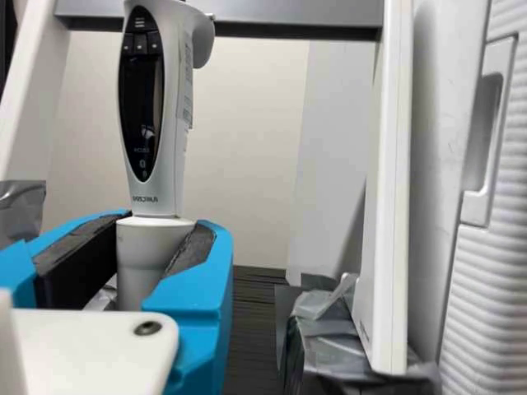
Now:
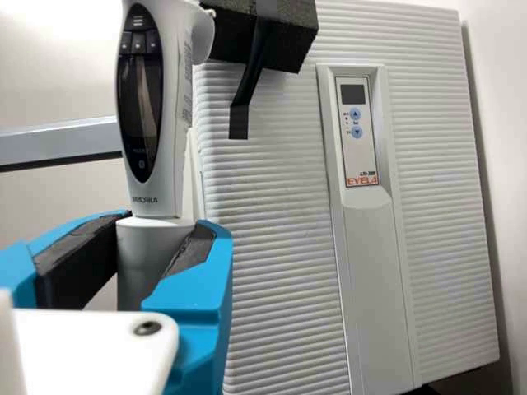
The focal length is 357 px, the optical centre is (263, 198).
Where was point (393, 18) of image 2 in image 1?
out of view
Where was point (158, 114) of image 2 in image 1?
moved
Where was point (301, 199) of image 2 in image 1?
out of view
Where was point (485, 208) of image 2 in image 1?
out of view
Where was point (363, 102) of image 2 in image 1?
out of view
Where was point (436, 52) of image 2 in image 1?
out of view
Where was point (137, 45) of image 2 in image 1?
moved
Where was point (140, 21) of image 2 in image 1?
moved
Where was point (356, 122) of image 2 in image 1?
out of view
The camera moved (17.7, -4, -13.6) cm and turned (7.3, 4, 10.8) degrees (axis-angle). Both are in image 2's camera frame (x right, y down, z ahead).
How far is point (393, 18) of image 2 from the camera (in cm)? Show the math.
Same point in image 1: out of view, so can't triangulate
Depth ≈ 41.8 cm
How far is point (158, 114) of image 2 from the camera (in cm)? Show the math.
Same point in image 1: it moved, so can't triangulate
Depth ≈ 11.5 cm
